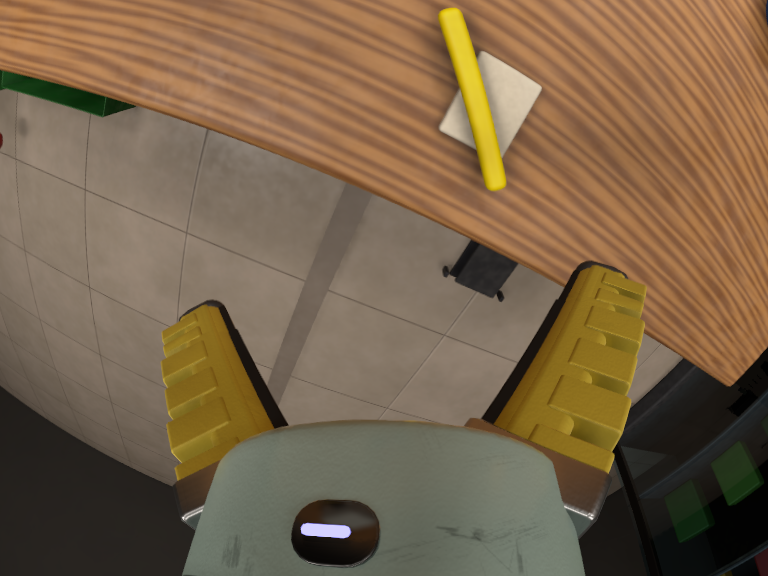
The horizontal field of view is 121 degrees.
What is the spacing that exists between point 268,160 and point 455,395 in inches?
56.51

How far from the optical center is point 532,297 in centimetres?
146.1

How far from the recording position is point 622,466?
5.732ft

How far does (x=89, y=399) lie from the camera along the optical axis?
220.2cm

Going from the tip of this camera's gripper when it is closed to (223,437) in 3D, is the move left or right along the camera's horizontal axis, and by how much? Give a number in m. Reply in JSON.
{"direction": "left", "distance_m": 0.037}

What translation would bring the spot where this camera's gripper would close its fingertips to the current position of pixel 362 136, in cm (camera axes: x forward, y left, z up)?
(21.7, 2.5, 15.9)

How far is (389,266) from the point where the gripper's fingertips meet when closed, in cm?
129.1

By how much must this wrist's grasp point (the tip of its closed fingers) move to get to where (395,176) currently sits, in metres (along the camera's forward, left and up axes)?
(0.239, -0.007, 0.123)

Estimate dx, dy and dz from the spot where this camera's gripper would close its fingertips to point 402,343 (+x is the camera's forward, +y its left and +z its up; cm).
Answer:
(151.3, -7.9, -24.1)

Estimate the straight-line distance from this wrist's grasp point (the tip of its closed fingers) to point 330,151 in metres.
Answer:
0.276

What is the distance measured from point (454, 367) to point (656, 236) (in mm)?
1410

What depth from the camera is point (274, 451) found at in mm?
44

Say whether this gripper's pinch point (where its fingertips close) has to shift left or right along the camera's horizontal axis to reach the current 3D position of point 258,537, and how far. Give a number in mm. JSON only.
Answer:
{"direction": "left", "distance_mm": 19}

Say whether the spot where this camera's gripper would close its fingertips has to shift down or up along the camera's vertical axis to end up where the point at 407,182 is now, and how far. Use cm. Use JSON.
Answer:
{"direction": "up", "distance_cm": 11.8}

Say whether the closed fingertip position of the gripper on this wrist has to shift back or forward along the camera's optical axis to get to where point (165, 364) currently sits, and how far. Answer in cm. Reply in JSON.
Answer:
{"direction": "back", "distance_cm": 3.1}

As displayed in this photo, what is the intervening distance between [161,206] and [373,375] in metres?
1.252

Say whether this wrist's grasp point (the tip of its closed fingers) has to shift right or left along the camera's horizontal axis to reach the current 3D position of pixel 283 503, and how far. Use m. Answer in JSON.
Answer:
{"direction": "left", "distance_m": 0.016}

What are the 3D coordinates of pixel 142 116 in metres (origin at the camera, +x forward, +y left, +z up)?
(1.063, 0.919, 0.653)

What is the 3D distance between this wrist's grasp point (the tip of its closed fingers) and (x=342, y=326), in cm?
149.0

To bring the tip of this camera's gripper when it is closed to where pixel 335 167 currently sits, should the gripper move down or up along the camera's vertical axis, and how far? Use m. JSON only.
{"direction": "up", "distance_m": 0.133}
